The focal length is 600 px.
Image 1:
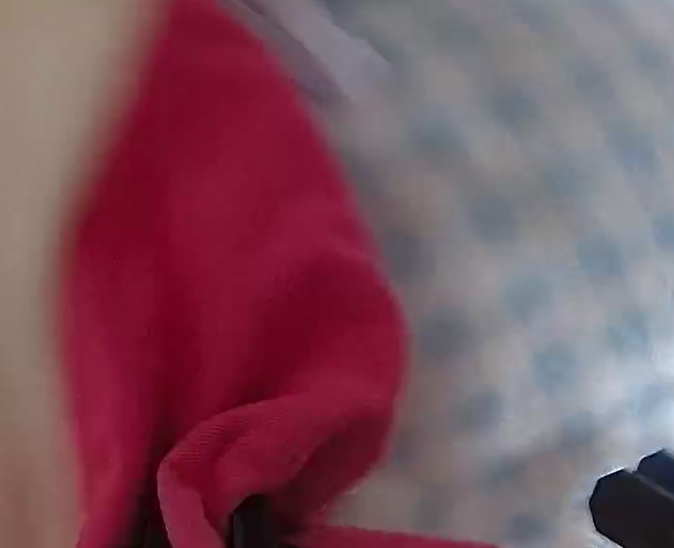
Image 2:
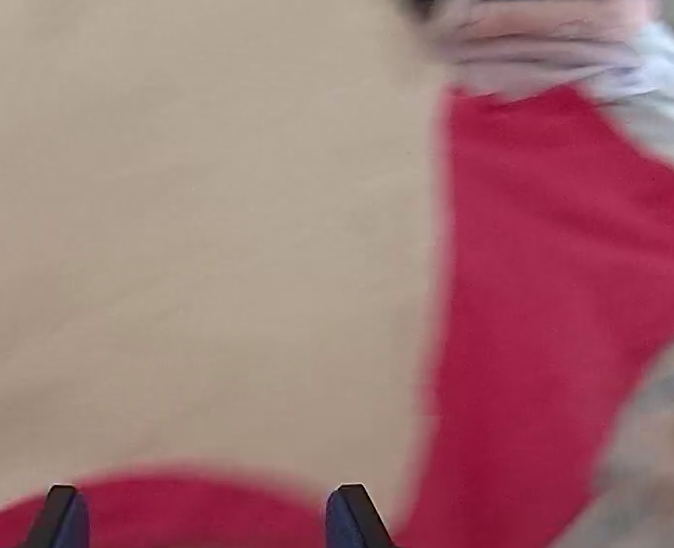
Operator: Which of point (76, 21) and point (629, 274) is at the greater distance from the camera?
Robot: point (629, 274)
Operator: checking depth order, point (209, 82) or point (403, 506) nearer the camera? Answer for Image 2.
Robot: point (403, 506)
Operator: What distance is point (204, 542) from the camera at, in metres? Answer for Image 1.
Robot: 0.085
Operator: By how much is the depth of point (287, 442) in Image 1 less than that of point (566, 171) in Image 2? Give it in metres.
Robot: 0.265
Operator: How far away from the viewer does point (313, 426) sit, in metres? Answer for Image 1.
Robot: 0.103
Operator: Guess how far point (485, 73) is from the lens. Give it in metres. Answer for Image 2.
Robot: 0.401
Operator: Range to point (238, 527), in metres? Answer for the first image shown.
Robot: 0.090
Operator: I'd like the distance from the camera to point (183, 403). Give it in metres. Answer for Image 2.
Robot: 0.176
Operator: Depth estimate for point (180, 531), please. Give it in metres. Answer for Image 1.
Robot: 0.085
